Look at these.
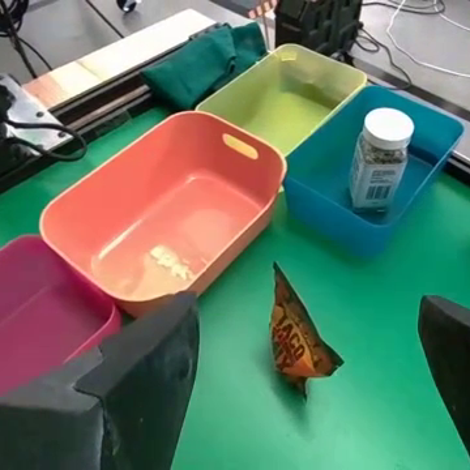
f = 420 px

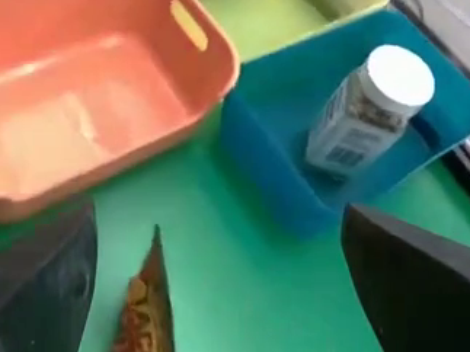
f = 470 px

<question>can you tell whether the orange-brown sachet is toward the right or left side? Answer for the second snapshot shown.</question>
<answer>left</answer>
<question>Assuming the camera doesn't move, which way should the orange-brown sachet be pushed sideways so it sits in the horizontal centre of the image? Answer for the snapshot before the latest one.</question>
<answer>left</answer>
